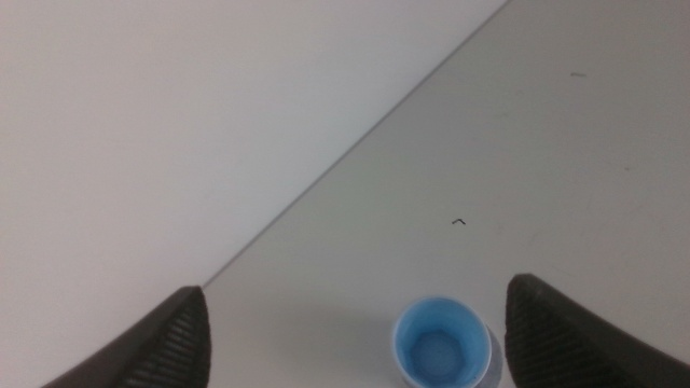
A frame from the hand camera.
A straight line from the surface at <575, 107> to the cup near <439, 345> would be 307 millimetres long.
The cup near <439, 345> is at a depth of 436 millimetres.
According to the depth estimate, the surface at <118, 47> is 306 millimetres from the camera.
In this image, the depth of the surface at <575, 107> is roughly 543 millimetres.
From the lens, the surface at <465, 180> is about 524 millimetres away.
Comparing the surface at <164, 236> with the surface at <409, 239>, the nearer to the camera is the surface at <164, 236>.
